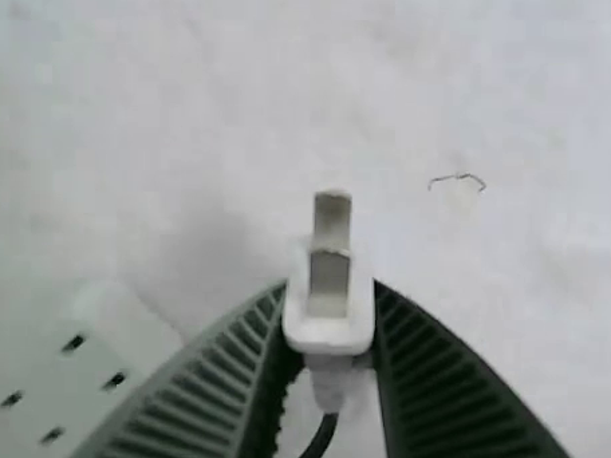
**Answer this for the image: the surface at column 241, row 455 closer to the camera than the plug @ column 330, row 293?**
yes

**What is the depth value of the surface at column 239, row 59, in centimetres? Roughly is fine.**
16 cm

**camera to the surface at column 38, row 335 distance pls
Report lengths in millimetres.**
173 mm

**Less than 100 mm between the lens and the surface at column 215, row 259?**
no

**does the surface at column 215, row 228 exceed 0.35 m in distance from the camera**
no

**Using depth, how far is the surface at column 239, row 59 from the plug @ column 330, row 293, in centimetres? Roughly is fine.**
8 cm

